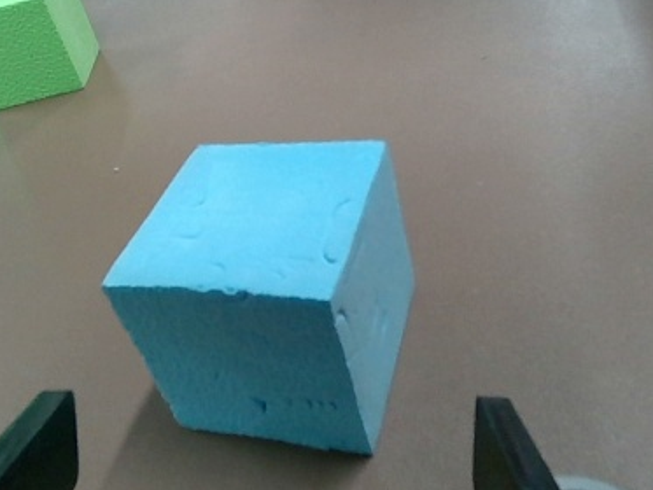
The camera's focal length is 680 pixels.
**In the gripper's own coordinates, how far up or down is the block at column 261, row 287 from its approach axis, in m?**
up: 0.033 m

**L/R offset to the block at column 261, row 287 from the tips, in m?**
left: 0.004 m

